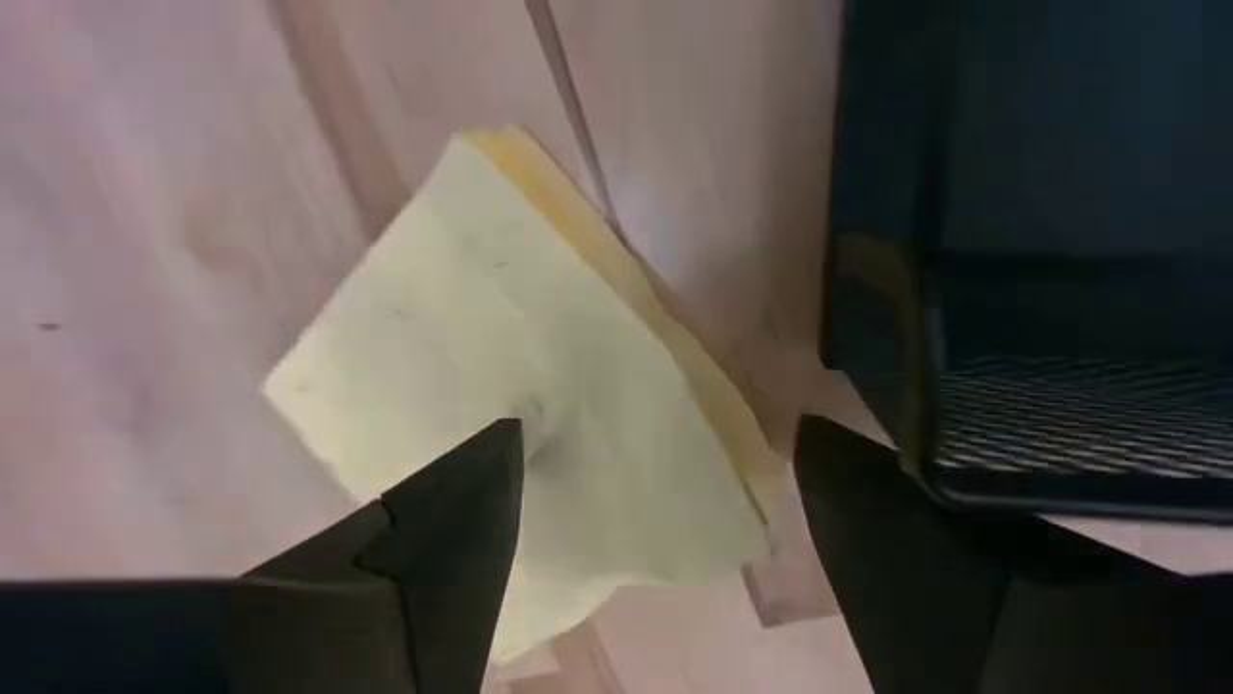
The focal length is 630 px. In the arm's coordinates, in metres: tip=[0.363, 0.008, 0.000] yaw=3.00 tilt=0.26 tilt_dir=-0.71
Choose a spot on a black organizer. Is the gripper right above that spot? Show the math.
Black organizer: pixel (1043, 290)
Where the gripper would land: (680, 435)
Gap right in the image ≈ 0.055 m
Gap up in the image ≈ 0.029 m
Image right, in the arm's axes = (cos(yaw), sin(yaw)) = (cos(3.00), sin(3.00)) = (-0.990, 0.141)
Image up, in the arm's axes = (-sin(yaw), cos(yaw)) = (-0.141, -0.990)
Move = gap right × image right + gap up × image up = 0.055 × (-0.990, 0.141) + 0.029 × (-0.141, -0.990) = (-0.059, -0.021) m
Goal = tip + move = (0.363, 0.008) + (-0.059, -0.021) = (0.304, -0.013) m
Distance to move = √((-0.059)² + (-0.021)²) = 0.063 m
Lined up (within 0.02 m)? 0.063 ≥ 0.02, so no
